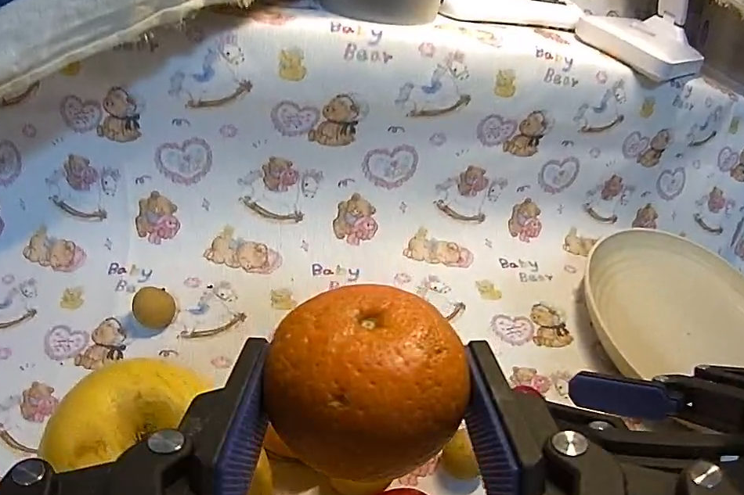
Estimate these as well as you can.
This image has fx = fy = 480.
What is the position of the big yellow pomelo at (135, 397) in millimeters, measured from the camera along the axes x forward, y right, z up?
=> (137, -74, -56)
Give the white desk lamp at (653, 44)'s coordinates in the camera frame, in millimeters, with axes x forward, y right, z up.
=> (292, 217, 136)
